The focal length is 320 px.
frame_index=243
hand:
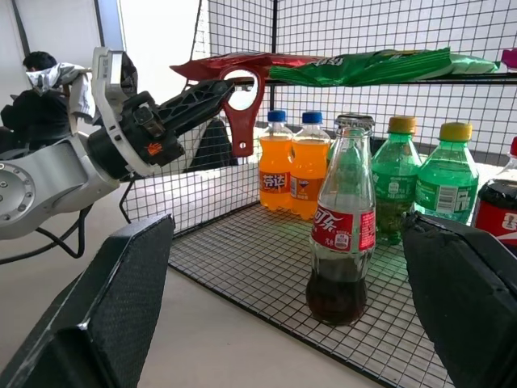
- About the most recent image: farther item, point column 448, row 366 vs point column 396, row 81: Point column 396, row 81
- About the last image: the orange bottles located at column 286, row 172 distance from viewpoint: 0.499 metres
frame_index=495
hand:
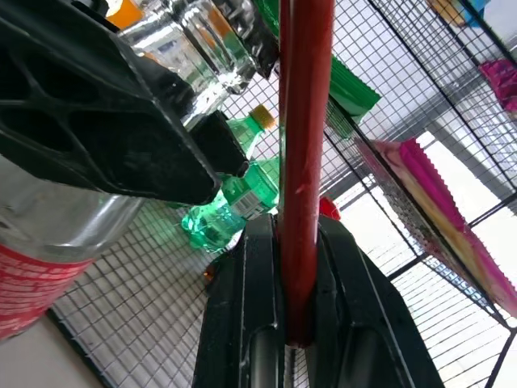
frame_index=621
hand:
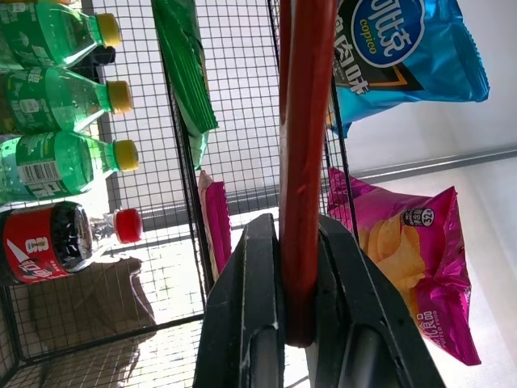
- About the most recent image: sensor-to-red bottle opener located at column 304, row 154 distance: 0.059 metres
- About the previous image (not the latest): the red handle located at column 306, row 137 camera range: 0.060 metres
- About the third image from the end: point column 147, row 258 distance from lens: 0.080 metres
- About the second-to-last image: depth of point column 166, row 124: 0.061 metres
